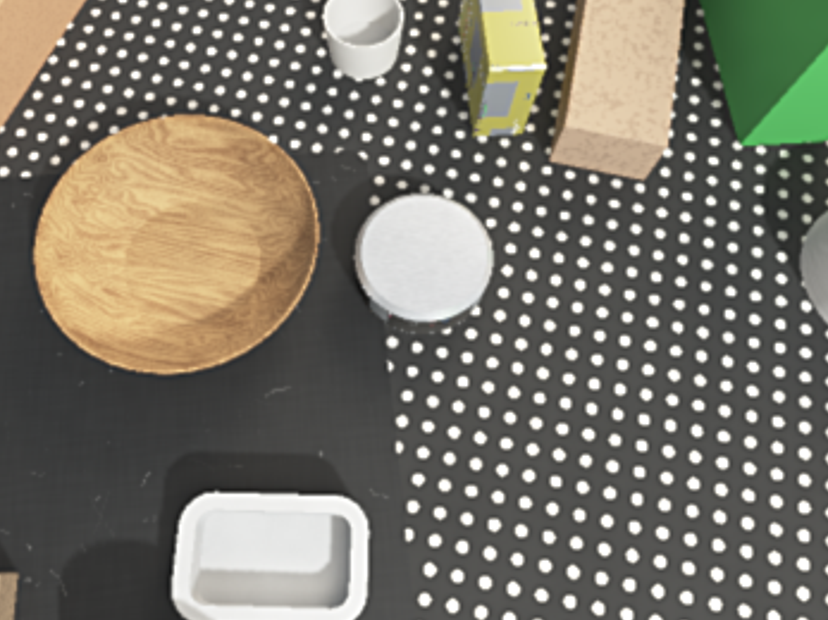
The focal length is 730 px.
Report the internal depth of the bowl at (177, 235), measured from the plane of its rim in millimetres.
About 40 millimeters.
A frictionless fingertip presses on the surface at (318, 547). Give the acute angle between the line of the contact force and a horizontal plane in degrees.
About 90 deg.
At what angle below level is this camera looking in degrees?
About 70 deg.
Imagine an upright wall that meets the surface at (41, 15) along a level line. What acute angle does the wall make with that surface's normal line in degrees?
About 90 deg.
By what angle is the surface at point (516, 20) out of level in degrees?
About 0 deg.
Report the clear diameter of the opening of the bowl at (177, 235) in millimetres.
About 168 millimeters.
